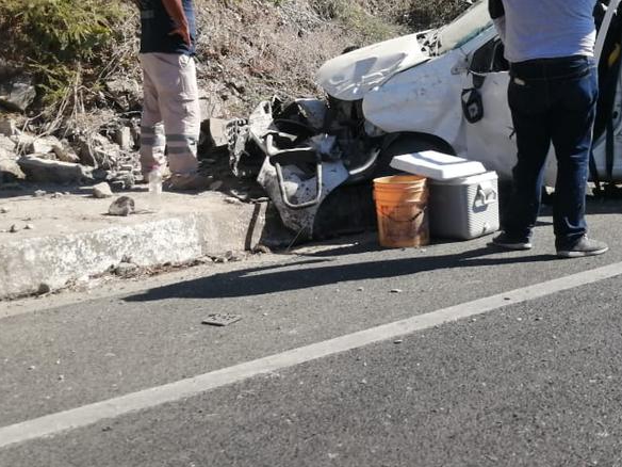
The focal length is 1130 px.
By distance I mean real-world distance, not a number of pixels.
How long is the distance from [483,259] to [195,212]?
5.93ft

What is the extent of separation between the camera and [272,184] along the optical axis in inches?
282

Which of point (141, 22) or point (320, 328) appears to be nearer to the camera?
point (320, 328)

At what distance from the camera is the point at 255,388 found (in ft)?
14.2

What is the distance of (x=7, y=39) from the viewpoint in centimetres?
903

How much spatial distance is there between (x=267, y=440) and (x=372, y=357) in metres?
0.91

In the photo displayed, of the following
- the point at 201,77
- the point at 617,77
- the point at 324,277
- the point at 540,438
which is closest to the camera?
the point at 540,438

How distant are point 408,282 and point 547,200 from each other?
2.24m

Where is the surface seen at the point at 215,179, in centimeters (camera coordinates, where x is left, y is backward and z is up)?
(67, -795, 38)

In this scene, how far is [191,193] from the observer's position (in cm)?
768

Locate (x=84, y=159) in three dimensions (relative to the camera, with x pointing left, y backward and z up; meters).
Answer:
(1.70, -8.58, 0.56)

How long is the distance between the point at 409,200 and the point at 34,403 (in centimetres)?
301

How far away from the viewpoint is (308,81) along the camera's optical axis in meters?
10.4

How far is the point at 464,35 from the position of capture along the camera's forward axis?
7640 millimetres

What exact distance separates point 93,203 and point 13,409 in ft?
10.4

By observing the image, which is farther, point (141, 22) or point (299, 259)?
point (141, 22)

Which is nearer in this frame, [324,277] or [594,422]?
[594,422]

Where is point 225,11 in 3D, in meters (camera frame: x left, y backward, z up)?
(0.81, -10.56, 2.09)

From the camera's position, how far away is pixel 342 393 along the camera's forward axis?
4216 millimetres

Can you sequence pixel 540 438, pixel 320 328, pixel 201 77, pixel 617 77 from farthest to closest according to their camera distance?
pixel 201 77 → pixel 617 77 → pixel 320 328 → pixel 540 438

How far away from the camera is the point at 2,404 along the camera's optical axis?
432 centimetres

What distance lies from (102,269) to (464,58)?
9.04ft

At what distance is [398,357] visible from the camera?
15.1 feet
